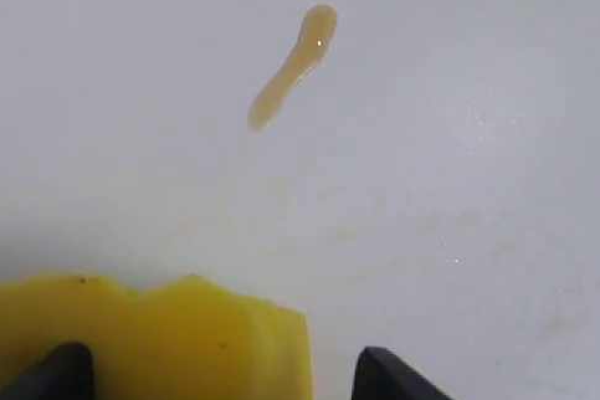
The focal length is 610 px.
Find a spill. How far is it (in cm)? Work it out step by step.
Location: (292, 68)
Endpoints: (258, 128), (332, 7)
Size in pixels = sqrt((332 - 258)^2 + (128 - 7)^2) = 142 px
True size ≈ 4.5 cm
Depth = focal length * true size / size in pixels = 610 * 4.5 / 142 = 19.3 cm
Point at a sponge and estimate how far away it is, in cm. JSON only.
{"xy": [180, 338], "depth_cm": 12.0}
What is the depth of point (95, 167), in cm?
19.1
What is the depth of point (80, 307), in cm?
12.6
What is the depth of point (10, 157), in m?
0.196
